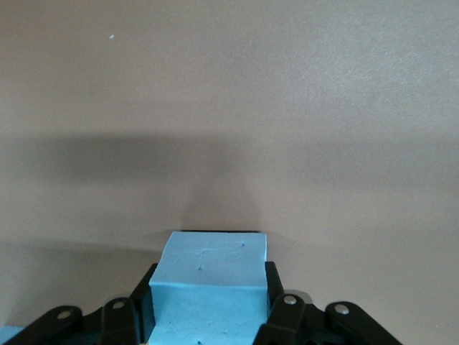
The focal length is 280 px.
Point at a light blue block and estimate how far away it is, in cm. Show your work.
Position in the image: (209, 285)
Edges: (151, 288), (267, 289)
Size in the image = √((267 − 151)² + (289 − 288)²) = 116 px
Physical size ≈ 5.2 cm
Depth = focal length × physical size / size in the image = 280 × 5.2 / 116 = 12.6 cm
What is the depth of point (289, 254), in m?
0.190
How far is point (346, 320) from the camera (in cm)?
9.9
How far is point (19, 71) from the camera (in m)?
0.174
